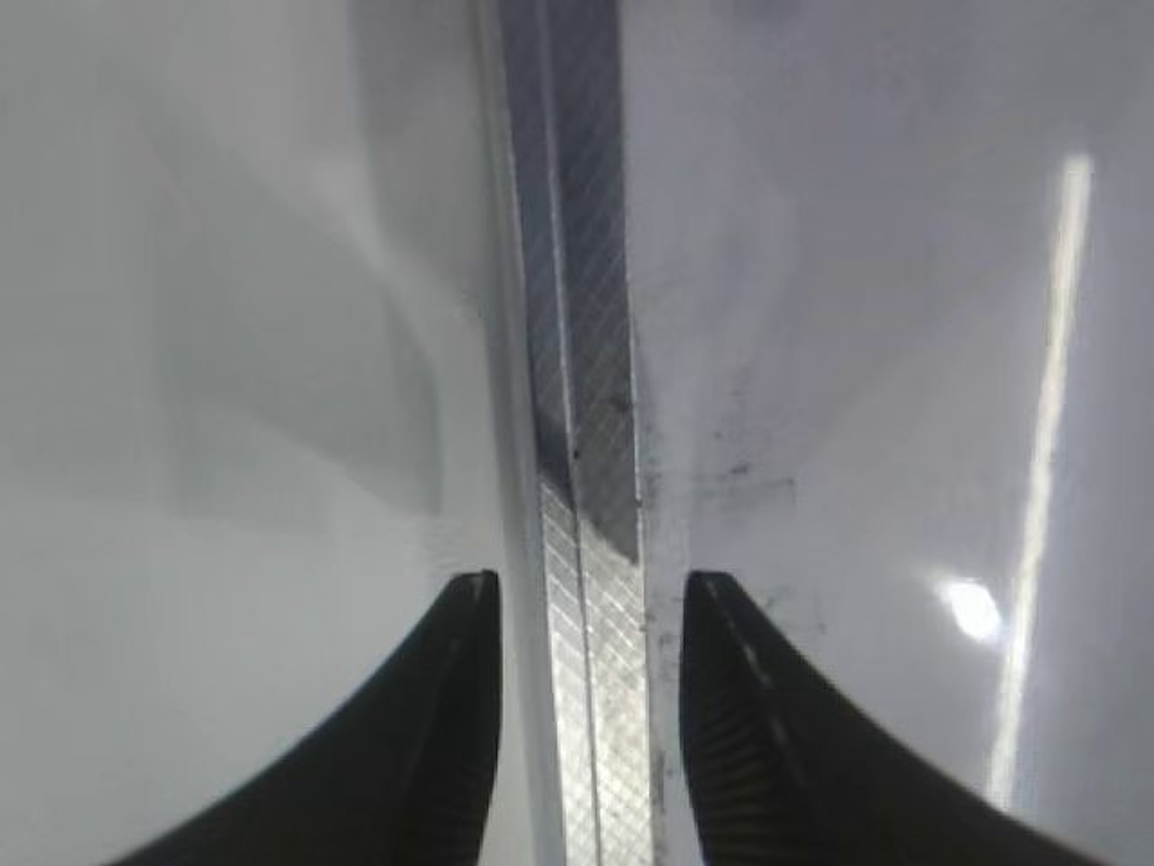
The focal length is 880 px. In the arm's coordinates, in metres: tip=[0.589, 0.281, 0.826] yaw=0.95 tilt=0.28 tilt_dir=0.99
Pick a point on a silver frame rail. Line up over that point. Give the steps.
Silver frame rail: pixel (586, 450)
Where the gripper would land: (560, 568)
Offset right in the image ≈ 0.005 m
Offset up in the image ≈ 0.019 m
Image right, in the arm's axes = (cos(yaw), sin(yaw)) = (cos(0.95), sin(0.95)) = (0.582, 0.813)
Image up, in the arm's axes = (-sin(yaw), cos(yaw)) = (-0.813, 0.582)
Move = offset right × image right + offset up × image up = 0.005 × (0.582, 0.813) + 0.019 × (-0.813, 0.582) = (-0.013, 0.015) m
New position = tip + move = (0.589, 0.281) + (-0.013, 0.015) = (0.576, 0.296) m
Length of the move = √((-0.013)² + 0.015²) = 0.01985 m
Already lined up (within 0.02 m)? 0.01985 < 0.02, so yes
